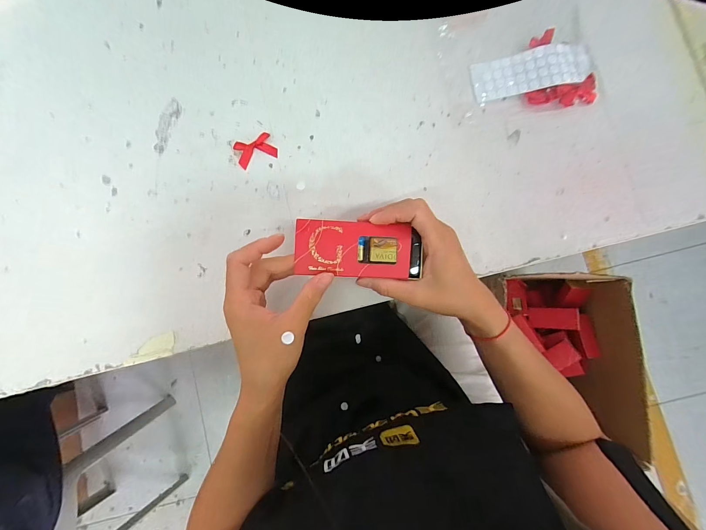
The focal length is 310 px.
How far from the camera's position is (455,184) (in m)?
0.35

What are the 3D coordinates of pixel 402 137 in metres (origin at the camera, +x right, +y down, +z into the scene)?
(0.056, -0.145, 0.358)

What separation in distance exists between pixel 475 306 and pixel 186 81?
0.41m

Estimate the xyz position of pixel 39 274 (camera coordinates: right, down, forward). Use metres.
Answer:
(-0.348, 0.010, 0.349)

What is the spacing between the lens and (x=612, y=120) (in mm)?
353

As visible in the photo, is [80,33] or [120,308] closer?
[120,308]

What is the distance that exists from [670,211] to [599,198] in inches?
2.97

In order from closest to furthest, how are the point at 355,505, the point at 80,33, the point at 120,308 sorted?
the point at 355,505 → the point at 120,308 → the point at 80,33

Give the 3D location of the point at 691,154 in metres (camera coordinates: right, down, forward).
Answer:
(0.373, -0.122, 0.346)

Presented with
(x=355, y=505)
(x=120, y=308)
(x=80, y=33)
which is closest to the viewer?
(x=355, y=505)

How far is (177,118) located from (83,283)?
212mm

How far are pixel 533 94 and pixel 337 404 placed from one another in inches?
18.02

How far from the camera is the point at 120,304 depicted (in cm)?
34.1

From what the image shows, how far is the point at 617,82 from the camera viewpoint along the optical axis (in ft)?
1.17

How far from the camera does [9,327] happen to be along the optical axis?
0.35 meters

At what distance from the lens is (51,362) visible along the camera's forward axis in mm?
339

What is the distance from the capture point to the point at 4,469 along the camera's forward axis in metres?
0.51

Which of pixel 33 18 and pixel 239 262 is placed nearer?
pixel 239 262

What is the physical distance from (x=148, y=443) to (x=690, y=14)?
1.54 metres

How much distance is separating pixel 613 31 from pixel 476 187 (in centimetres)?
24.9

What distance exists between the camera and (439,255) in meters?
0.27

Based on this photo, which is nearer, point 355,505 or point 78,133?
point 355,505

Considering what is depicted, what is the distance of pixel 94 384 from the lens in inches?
42.47
